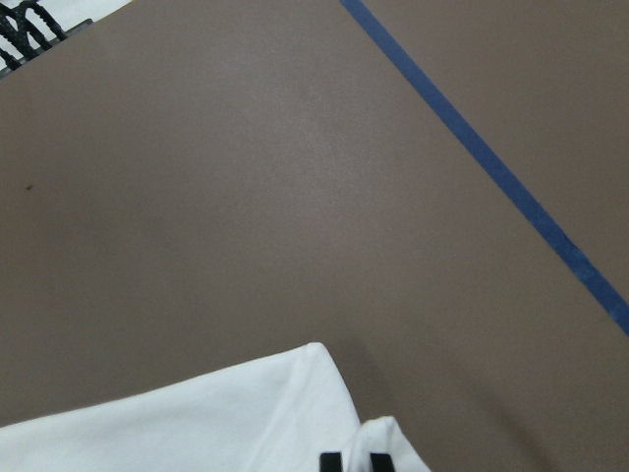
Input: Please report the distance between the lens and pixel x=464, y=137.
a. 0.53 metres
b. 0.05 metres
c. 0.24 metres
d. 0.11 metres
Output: c
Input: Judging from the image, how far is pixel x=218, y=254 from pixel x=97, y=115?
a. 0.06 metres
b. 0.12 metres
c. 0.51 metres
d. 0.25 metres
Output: b
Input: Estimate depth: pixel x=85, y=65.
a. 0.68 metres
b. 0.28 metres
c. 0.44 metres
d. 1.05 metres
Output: b
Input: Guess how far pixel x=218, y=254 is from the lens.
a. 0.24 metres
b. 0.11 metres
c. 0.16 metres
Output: a
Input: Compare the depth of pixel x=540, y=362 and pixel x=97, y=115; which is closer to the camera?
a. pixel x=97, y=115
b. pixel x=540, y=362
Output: b
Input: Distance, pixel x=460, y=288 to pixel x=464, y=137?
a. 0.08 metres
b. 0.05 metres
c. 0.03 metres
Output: a
